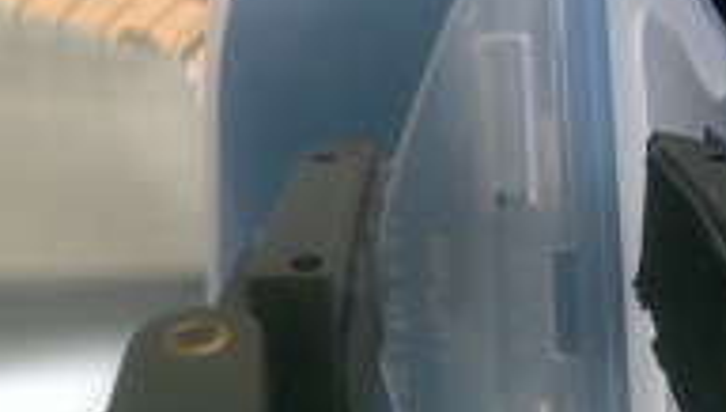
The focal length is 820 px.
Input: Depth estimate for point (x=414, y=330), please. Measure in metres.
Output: 0.122 metres
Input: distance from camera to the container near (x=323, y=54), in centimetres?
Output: 14.8 centimetres
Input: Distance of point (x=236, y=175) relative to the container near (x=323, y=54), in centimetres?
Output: 2.8 centimetres
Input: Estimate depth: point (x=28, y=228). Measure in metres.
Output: 0.366 metres
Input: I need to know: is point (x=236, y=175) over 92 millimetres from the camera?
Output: yes
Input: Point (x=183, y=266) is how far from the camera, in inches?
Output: 16.7 inches
